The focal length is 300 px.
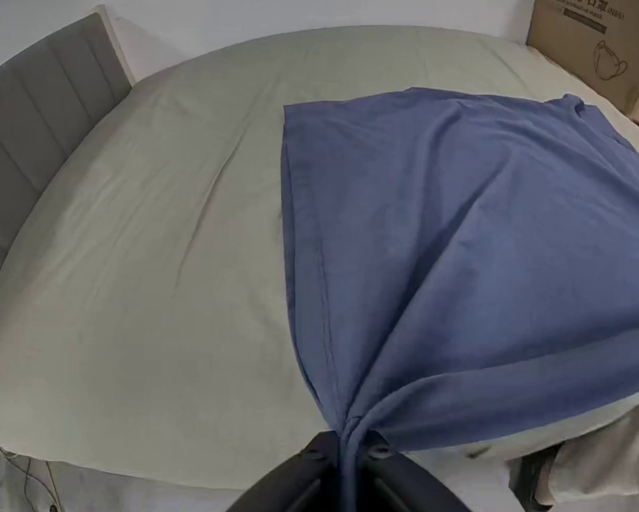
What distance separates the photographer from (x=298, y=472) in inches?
2.77

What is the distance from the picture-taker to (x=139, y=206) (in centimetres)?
33.8

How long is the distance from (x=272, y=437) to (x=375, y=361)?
0.085 meters

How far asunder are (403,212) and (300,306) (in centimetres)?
12.3

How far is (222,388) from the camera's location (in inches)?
7.50

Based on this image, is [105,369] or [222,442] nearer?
[222,442]

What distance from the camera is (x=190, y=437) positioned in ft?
0.564

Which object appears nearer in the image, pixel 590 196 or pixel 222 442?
pixel 222 442

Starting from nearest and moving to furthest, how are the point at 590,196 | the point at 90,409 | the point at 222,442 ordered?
the point at 222,442 → the point at 90,409 → the point at 590,196

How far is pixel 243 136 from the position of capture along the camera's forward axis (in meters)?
0.391

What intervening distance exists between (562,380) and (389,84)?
0.497 m

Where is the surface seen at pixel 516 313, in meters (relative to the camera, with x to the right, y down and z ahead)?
(0.143, 0.037, 0.181)

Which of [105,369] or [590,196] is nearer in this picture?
[105,369]

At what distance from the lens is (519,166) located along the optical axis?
283 millimetres

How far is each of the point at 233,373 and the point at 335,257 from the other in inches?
4.67

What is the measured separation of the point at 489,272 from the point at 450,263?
0.107ft

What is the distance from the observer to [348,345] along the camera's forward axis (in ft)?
0.621

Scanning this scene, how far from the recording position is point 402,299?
205 mm

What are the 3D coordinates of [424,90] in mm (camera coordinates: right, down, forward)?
(159, -273, 419)

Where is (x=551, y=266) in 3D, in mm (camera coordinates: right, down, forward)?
(195, 0, 202)

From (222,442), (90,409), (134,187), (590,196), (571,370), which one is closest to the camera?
(571,370)

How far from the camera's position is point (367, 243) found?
24.4cm

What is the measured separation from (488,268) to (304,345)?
0.500 feet
